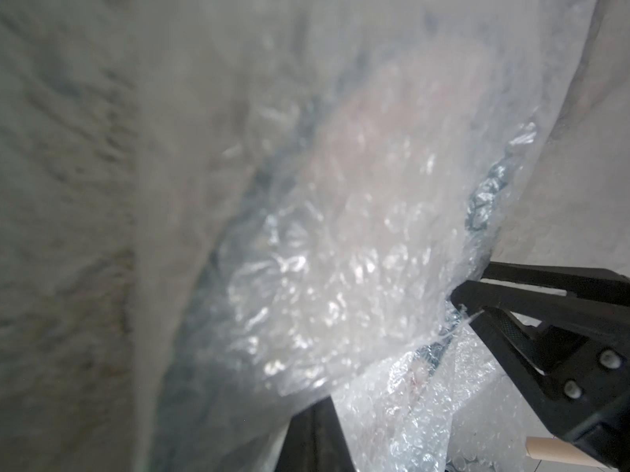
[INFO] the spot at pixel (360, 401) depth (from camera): 128 mm
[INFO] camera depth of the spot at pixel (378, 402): 145 mm
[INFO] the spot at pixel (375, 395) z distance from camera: 139 mm
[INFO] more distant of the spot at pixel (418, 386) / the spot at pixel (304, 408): The spot at pixel (418, 386)
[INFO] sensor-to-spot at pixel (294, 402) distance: 87 mm
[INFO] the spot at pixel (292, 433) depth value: 68 mm
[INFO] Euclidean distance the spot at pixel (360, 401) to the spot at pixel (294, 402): 57 mm
